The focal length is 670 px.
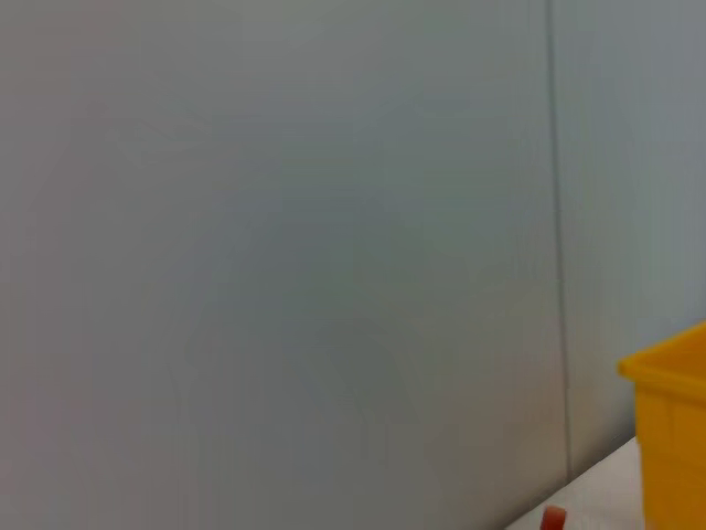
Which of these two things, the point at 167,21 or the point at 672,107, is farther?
the point at 672,107

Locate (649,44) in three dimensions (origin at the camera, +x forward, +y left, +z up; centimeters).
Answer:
(65.9, -29.5, 21.7)

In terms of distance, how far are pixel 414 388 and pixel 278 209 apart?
14.9 cm

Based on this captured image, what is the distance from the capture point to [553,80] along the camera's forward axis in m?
0.513

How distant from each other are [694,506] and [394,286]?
0.222 metres

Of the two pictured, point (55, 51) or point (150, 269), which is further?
point (150, 269)

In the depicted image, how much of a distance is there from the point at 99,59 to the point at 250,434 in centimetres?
18.0

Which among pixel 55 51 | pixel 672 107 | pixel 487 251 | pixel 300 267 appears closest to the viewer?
pixel 55 51

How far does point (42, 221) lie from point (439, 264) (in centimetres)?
23.9

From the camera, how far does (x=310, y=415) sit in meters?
0.350

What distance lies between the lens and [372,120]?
0.370 meters

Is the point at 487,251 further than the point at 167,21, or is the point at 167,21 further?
the point at 487,251

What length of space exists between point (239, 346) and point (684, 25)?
65.7 cm

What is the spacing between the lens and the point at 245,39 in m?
0.310

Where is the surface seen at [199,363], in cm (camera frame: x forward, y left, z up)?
(30.3, 6.6, -4.3)

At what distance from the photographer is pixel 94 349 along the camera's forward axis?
10.66 inches

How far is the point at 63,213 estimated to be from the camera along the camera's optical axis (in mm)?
259

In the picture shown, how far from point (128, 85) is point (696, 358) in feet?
1.388

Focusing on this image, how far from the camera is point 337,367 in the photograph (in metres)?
0.361

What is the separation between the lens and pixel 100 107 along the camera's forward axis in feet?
0.867

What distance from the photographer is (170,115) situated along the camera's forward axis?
0.941ft

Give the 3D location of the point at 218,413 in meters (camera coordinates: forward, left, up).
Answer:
(0.311, 0.058, -0.067)

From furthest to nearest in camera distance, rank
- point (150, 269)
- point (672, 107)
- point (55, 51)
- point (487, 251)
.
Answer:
point (672, 107), point (487, 251), point (150, 269), point (55, 51)
